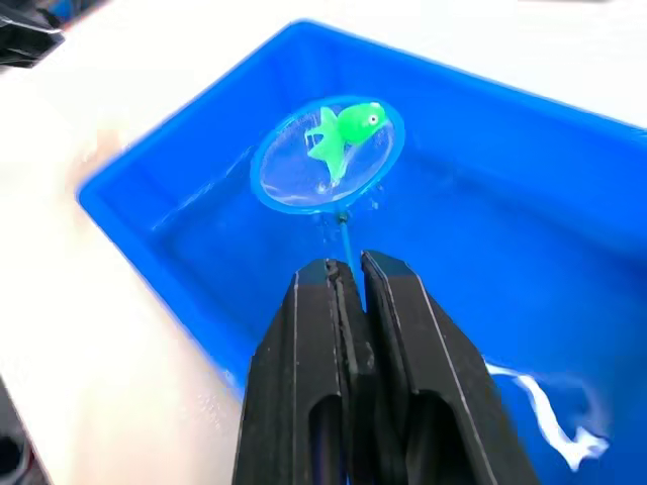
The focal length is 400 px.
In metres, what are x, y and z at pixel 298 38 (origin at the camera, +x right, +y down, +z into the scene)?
(-0.017, -0.133, 0.262)

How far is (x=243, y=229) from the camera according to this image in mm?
262

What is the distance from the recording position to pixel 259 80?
264mm

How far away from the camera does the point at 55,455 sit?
0.759ft

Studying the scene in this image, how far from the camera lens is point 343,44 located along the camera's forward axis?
249mm

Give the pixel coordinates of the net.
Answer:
[327,157]

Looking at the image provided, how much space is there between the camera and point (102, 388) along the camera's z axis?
0.807 ft

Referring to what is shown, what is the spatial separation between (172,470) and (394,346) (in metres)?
0.20

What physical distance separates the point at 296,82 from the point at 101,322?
21.8cm

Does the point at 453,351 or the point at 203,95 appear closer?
the point at 453,351

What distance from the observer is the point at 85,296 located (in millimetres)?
293

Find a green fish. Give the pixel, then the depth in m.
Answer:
(348, 132), 0.184 m

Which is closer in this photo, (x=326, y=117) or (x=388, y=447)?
(x=388, y=447)

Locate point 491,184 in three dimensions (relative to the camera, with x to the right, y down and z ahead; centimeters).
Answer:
(9.8, -3.2, 23.0)

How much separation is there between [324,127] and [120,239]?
117 mm

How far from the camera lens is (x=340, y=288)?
0.07m

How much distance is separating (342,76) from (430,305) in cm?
23.8

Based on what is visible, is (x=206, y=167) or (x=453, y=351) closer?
(x=453, y=351)

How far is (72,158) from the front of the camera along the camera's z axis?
1.333 ft
